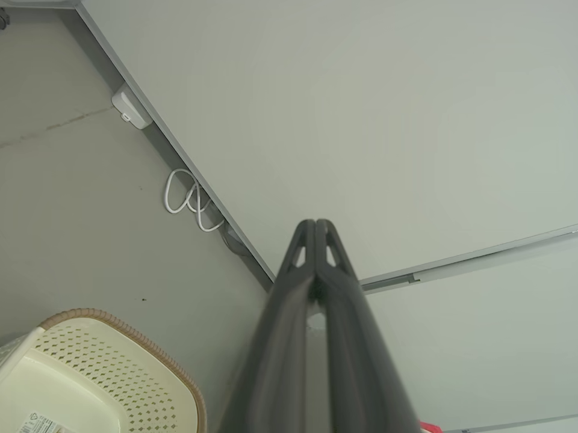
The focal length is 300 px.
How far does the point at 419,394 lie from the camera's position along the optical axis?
120.6 centimetres

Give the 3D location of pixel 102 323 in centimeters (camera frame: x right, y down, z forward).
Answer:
(-23.8, 13.7, 40.1)

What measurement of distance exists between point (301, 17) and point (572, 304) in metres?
1.108

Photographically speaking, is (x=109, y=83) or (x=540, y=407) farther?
(x=540, y=407)

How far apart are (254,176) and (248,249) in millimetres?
315

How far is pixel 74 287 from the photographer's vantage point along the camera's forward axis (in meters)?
0.530

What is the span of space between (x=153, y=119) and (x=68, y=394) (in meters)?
0.567

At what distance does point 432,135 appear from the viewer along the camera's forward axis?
0.630 metres

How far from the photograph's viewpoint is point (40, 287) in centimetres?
48.5

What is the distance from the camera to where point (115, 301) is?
584 mm

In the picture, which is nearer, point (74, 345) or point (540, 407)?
point (74, 345)

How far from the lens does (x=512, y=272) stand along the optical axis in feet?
2.572

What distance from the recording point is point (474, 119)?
592 millimetres

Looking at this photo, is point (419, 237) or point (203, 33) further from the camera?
point (419, 237)

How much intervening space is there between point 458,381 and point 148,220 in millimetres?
1264

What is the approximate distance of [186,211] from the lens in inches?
32.66

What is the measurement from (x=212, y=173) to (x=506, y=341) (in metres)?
1.116

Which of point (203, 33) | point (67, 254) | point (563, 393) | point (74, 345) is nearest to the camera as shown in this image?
point (74, 345)

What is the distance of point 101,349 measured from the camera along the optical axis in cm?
44.2

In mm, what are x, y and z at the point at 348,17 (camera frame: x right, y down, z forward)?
(113, -385, 539)

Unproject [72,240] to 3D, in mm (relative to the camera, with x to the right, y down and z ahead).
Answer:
(-378, 42, 551)

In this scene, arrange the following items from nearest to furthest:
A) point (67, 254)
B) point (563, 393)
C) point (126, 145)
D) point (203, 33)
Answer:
point (67, 254) → point (203, 33) → point (126, 145) → point (563, 393)

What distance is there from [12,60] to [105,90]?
0.182 metres
